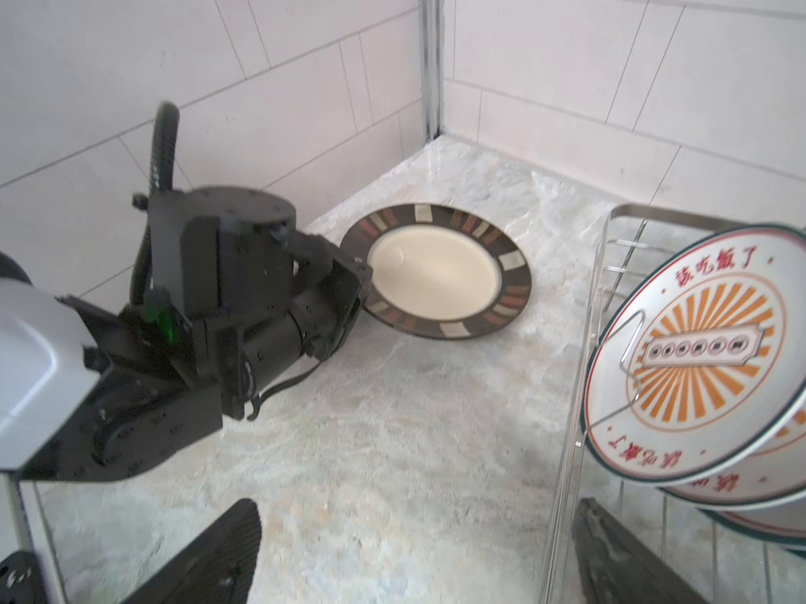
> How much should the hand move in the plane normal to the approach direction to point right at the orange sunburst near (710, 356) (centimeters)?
right by 20.3, then down by 2.9
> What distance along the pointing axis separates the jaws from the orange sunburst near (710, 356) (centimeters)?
12.7
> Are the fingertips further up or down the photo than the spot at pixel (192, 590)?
up
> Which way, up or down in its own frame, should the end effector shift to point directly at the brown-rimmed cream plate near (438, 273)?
down
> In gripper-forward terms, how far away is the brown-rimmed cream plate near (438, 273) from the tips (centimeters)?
34.6
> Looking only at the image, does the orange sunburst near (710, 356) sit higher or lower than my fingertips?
higher
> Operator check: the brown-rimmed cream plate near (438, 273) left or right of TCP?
right
